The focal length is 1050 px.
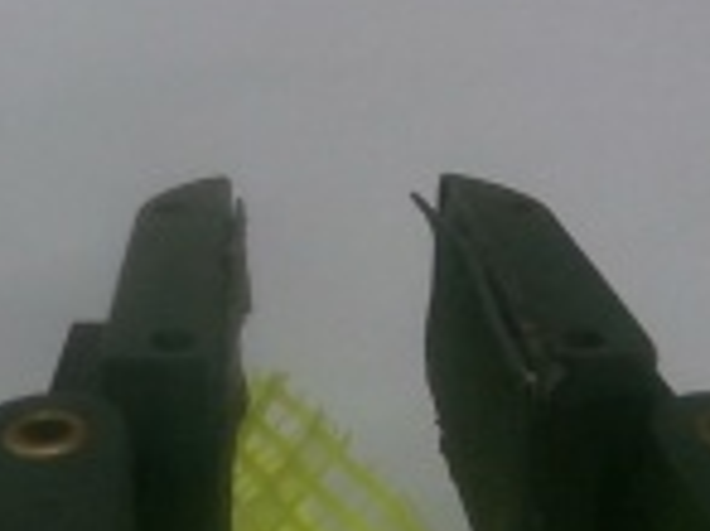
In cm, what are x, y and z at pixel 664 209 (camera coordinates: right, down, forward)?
(5.6, -1.0, 19.9)

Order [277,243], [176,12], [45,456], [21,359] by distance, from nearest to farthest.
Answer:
[45,456], [21,359], [277,243], [176,12]

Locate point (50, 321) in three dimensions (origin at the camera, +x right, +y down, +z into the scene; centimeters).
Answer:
(-4.6, 0.8, 15.4)

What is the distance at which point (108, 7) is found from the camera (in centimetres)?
19.4

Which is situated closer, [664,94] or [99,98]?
[99,98]

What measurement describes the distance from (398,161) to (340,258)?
0.99 inches

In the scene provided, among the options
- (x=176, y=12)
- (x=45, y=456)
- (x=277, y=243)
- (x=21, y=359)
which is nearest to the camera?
(x=45, y=456)

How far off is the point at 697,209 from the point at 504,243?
11.8 cm

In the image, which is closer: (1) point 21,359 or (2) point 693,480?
(2) point 693,480

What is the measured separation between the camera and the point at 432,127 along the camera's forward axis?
0.196 meters

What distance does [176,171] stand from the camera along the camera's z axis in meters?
0.176

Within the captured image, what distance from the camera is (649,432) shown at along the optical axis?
0.078 m

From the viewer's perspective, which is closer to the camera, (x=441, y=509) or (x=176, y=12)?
(x=441, y=509)

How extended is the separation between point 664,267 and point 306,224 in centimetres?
6.4

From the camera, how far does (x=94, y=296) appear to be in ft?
0.520

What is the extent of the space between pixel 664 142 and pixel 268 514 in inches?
4.54

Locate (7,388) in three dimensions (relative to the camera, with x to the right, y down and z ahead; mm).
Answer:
(-50, 18, 147)

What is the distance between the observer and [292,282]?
0.169 metres

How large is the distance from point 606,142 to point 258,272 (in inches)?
3.02

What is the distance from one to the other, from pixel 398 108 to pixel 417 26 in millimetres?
24

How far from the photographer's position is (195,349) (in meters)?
0.080

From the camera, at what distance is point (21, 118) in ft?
0.572

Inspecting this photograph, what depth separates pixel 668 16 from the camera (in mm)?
233
